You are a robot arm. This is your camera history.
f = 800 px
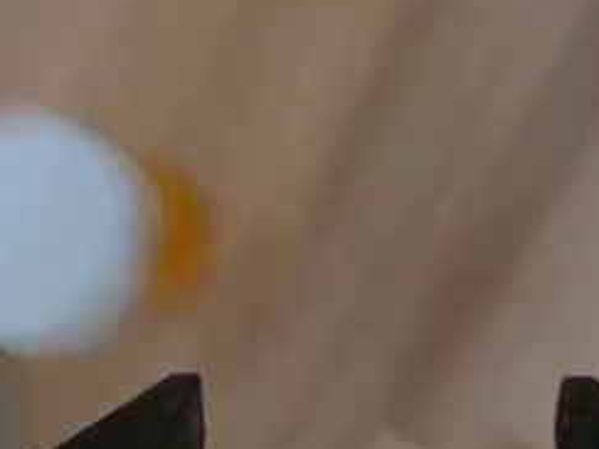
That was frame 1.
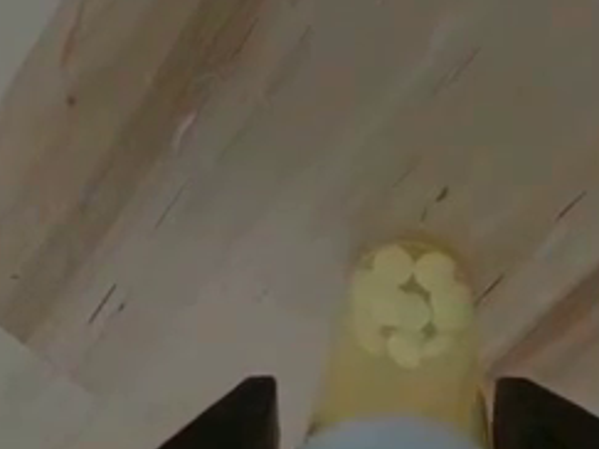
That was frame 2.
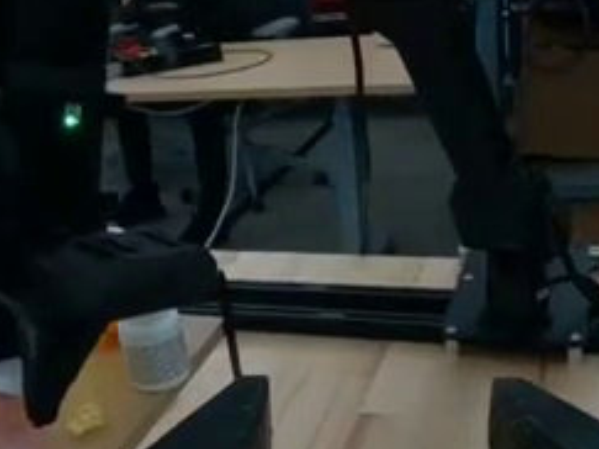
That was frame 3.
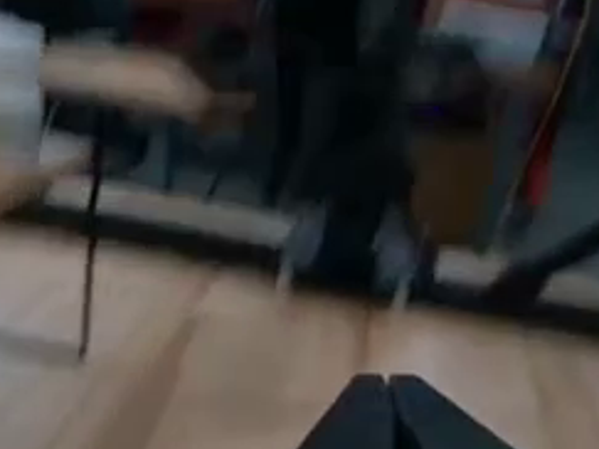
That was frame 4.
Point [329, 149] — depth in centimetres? 44
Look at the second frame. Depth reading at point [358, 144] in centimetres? 13
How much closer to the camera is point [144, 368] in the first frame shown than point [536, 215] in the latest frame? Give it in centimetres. 446
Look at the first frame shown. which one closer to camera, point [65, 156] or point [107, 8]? point [65, 156]
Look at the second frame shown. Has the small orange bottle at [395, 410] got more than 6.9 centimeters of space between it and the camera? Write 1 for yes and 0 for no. 1
